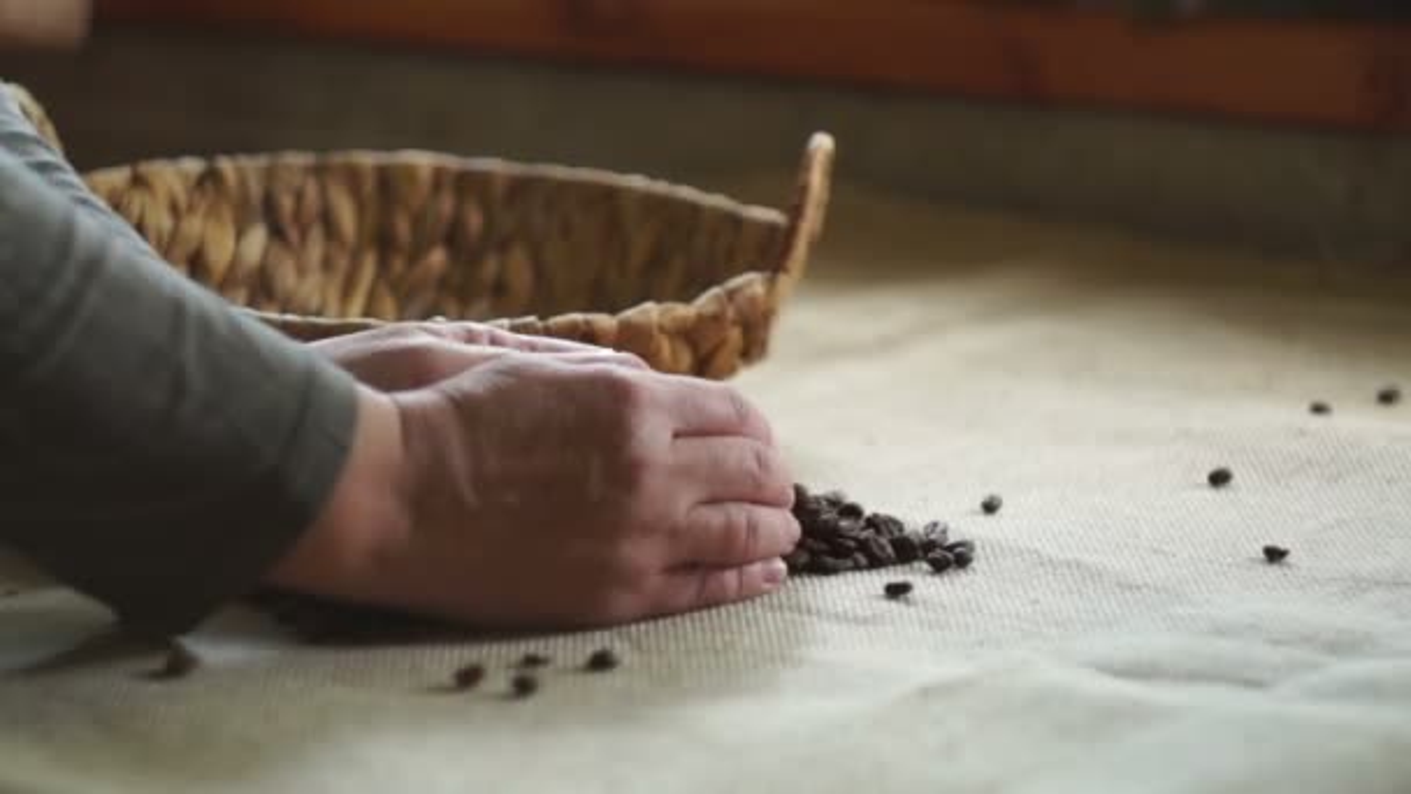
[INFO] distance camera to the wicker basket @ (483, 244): 146.0 cm
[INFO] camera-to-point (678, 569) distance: 106.5 cm
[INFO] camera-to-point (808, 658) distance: 103.4 cm
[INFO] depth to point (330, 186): 144.0 cm
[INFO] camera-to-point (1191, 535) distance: 117.7 cm
